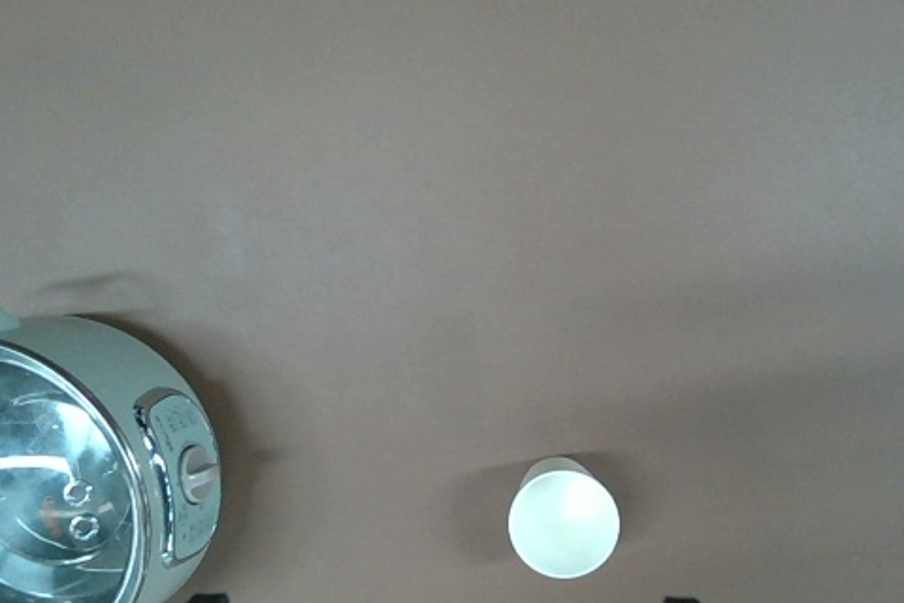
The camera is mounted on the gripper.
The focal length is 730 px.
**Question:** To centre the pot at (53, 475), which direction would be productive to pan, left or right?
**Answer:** left

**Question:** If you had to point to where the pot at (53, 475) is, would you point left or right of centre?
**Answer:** left

